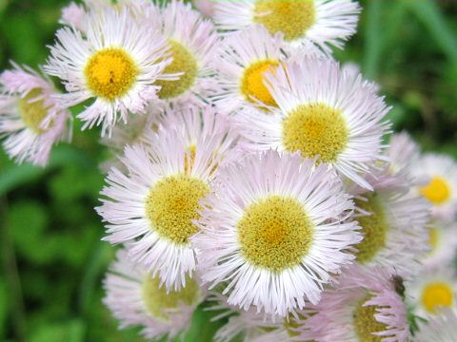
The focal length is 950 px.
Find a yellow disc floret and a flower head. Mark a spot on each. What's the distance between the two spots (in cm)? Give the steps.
Yellow disc floret: pixel (275, 233), depth ~ 12.4 cm
Flower head: pixel (273, 233), depth ~ 12.4 cm
Difference across the image ~ 0.0 cm
Depth difference = 12.4 - 12.4 = 0.0 cm
Total distance = sqrt(difference across the image**2 + depth difference**2) = sqrt(0.0**2 + 0.0**2) = 0.0 cm
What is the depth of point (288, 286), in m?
0.121
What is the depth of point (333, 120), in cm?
13.4
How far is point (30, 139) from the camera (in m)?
0.143
